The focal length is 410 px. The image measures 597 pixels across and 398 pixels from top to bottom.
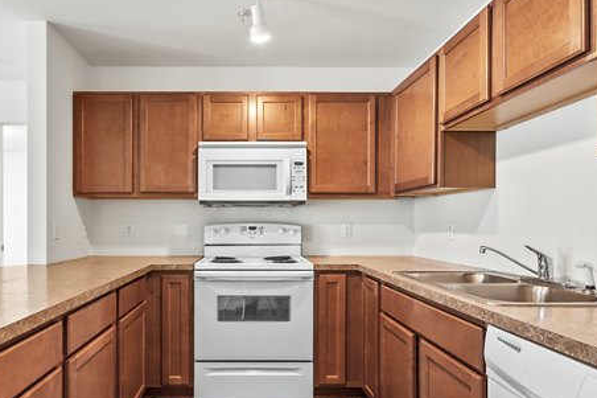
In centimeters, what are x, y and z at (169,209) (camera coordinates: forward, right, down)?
(315, -101, 8)

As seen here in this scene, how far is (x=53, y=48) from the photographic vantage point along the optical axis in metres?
2.42

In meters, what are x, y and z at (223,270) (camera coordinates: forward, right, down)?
(2.54, -0.47, 0.44)

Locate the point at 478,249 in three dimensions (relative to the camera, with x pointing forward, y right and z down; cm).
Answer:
(246, 102, 29)

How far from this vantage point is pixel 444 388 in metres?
1.61

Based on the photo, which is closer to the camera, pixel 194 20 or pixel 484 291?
pixel 484 291

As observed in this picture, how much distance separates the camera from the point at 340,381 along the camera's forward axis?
2666 mm

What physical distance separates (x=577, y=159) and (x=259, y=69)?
2.20 m

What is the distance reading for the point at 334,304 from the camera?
268cm

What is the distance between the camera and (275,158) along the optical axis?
2851 millimetres

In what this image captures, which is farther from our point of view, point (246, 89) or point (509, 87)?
point (246, 89)

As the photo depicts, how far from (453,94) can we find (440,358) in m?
1.24

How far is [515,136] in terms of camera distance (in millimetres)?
2158

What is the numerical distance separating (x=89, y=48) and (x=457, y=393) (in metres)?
2.92

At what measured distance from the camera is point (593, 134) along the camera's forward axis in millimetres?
1701

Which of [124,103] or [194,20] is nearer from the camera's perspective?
[194,20]

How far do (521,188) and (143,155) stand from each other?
91.1 inches

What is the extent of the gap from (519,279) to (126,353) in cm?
196

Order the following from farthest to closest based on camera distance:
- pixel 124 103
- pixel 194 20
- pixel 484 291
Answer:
1. pixel 124 103
2. pixel 194 20
3. pixel 484 291

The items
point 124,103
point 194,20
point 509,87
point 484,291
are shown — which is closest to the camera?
point 509,87

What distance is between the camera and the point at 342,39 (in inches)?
107

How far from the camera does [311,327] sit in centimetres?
260

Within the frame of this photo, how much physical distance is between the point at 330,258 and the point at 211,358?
1.10 m
